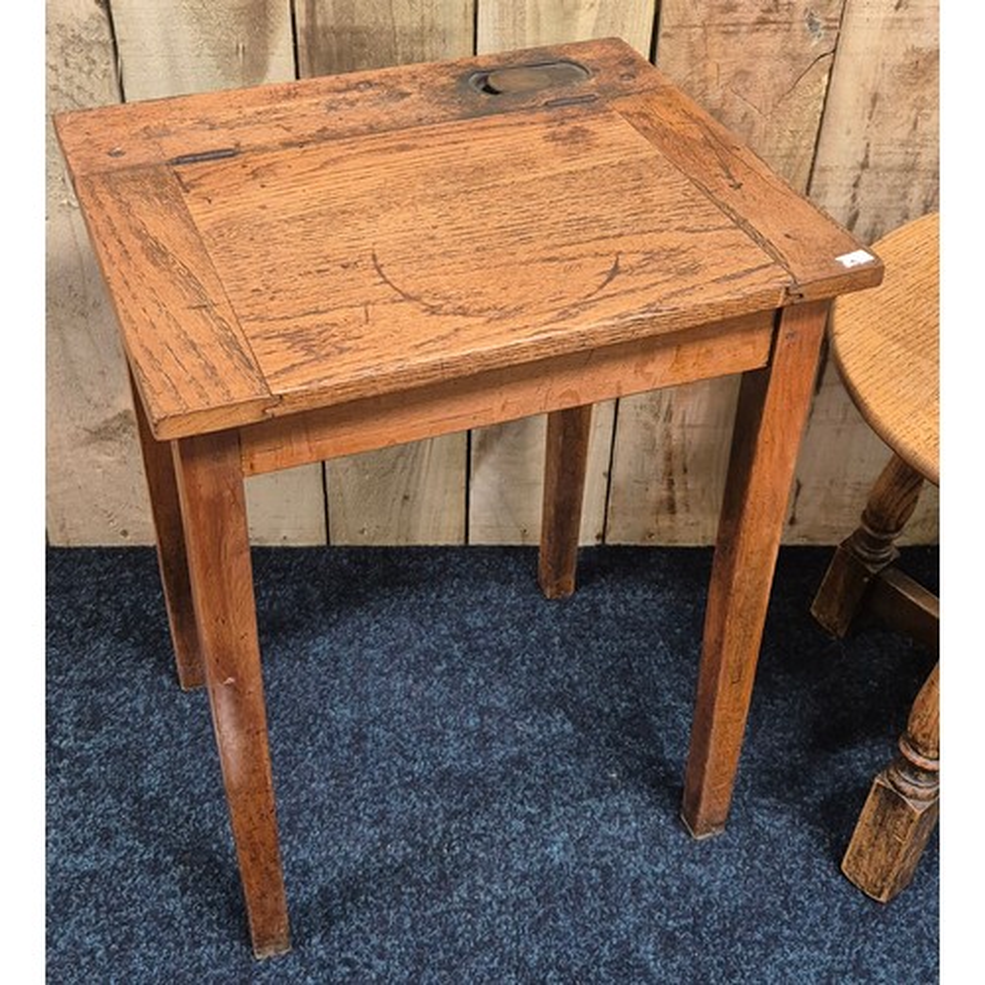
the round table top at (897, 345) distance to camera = 1.9 m
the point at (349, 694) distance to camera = 2.2 m
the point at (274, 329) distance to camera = 1.6 m
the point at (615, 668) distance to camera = 2.3 m
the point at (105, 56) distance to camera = 2.0 m
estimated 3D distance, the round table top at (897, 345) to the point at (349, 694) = 0.7 m
